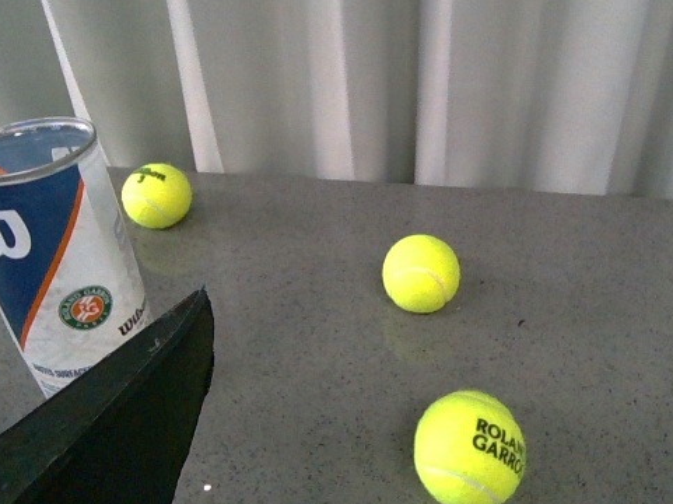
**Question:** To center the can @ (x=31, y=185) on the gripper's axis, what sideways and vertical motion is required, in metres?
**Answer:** left by 0.185 m, down by 0.066 m

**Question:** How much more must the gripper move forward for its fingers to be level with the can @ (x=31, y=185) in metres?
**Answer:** 0.158 m

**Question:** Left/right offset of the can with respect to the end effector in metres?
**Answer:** left by 0.185 m

